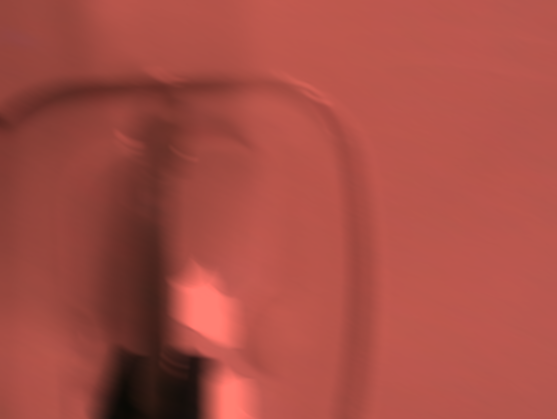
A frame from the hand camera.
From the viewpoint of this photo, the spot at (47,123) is 168 mm away.
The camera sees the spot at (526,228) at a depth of 264 mm.
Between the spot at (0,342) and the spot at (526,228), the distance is 179 mm.
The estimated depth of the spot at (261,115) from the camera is 183 mm.
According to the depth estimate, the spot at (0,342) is 179 mm from the camera.
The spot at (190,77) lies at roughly 175 mm from the camera.
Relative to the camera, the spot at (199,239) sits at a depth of 186 mm.
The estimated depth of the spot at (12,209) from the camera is 172 mm.
